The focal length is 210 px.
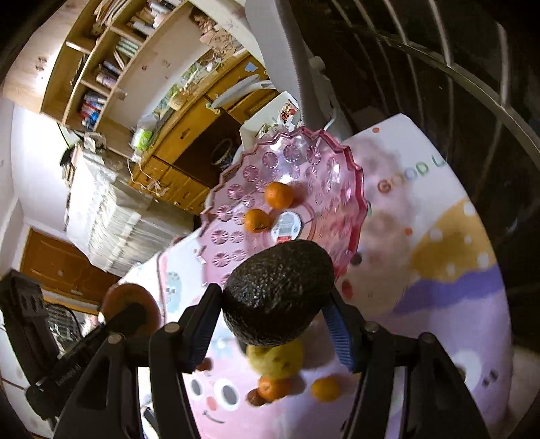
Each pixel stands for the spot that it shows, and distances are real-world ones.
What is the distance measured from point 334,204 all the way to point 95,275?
9.801 feet

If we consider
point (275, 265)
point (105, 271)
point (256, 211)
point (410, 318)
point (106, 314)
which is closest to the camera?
point (275, 265)

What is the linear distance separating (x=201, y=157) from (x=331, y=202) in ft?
4.632

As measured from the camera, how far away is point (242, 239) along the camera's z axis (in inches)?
13.70

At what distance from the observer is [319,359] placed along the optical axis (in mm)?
224

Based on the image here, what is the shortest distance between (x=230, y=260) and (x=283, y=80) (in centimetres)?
51.4

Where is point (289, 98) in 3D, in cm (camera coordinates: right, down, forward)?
(6.7, -48.7, 63.3)

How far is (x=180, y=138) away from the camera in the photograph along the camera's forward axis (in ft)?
3.245

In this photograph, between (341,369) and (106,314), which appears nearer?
(106,314)

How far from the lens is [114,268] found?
1903mm

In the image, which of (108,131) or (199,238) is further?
(108,131)

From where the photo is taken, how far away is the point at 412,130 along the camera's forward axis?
230 mm

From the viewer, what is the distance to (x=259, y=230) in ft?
1.068

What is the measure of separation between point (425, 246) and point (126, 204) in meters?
1.627

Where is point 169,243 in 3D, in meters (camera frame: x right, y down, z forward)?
(-0.891, 0.094, 1.667)

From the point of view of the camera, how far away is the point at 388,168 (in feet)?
0.802

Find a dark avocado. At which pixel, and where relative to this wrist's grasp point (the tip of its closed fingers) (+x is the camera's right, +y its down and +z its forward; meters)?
(278, 290), offset (0.003, -0.008, -0.032)

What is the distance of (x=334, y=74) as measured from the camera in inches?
20.19
